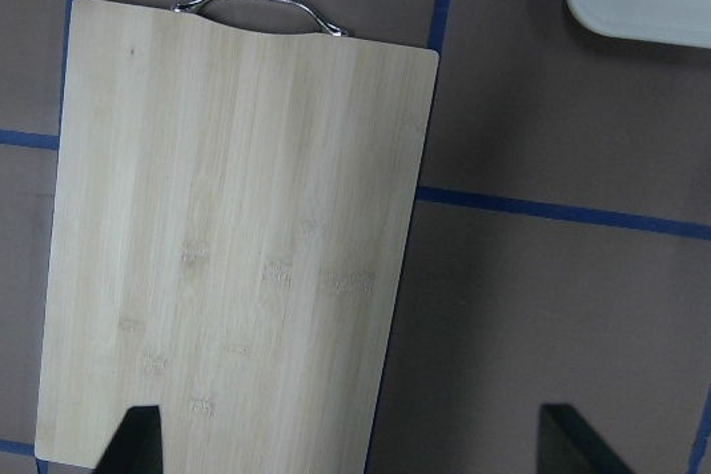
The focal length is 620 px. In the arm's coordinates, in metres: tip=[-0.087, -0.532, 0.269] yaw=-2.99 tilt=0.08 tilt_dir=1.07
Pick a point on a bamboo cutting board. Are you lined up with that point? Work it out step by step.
Bamboo cutting board: pixel (237, 177)
Going straight down, the gripper lands at: (332, 220)
Gap right in the image ≈ -0.063 m
Gap up in the image ≈ 0.030 m
Image right, in the arm's axes = (cos(yaw), sin(yaw)) = (cos(-2.99), sin(-2.99)) = (-0.989, -0.151)
Image up, in the arm's axes = (-sin(yaw), cos(yaw)) = (0.151, -0.989)
Move = gap right × image right + gap up × image up = -0.063 × (-0.989, -0.151) + 0.030 × (0.151, -0.989) = (0.067, -0.020) m
Target = tip + move = (-0.087, -0.532) + (0.067, -0.020) = (-0.020, -0.552) m
Length of the move = √(0.067² + (-0.020)²) = 0.070 m
Lined up (within 0.02 m)? 0.070 ≥ 0.02, so no
